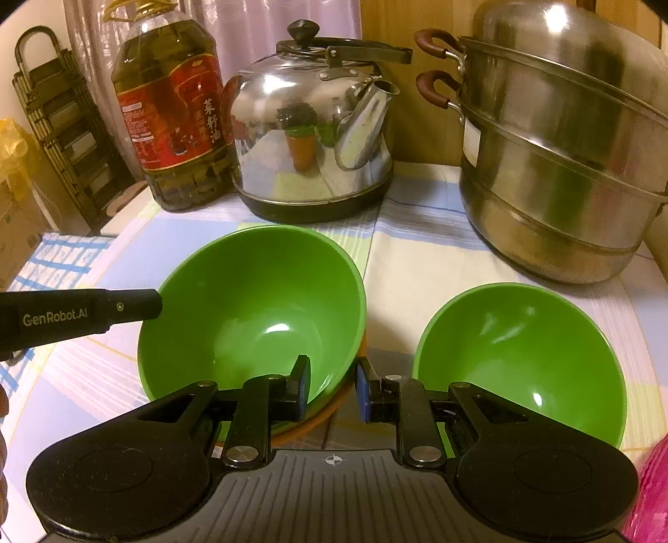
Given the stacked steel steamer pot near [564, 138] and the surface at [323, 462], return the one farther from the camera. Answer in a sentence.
Of the two, the stacked steel steamer pot near [564, 138] and the surface at [323, 462], the farther is the stacked steel steamer pot near [564, 138].

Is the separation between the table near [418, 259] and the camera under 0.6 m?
yes

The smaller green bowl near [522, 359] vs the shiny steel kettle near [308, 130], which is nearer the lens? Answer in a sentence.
In the comparison between the smaller green bowl near [522, 359] and the shiny steel kettle near [308, 130], the closer to the camera is the smaller green bowl.

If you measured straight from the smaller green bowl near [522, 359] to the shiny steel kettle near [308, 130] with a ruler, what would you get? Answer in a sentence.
The actual distance between the smaller green bowl near [522, 359] and the shiny steel kettle near [308, 130] is close to 0.302 m.

